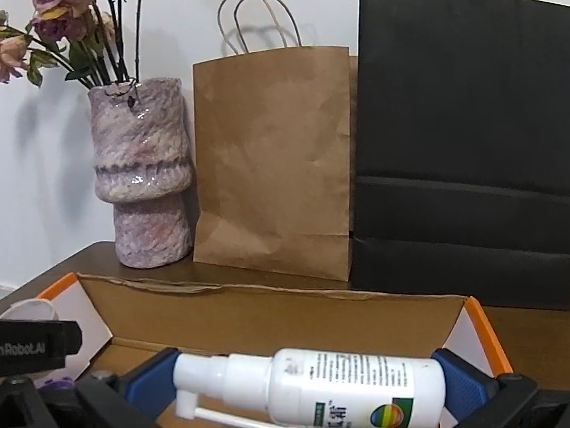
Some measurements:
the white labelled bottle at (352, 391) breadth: 2.5 centimeters
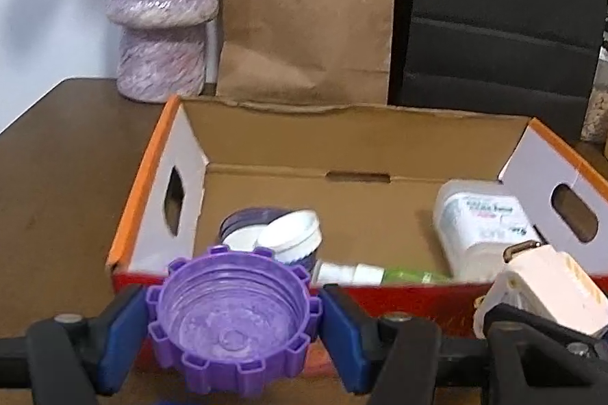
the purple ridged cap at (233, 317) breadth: 4.7 centimeters
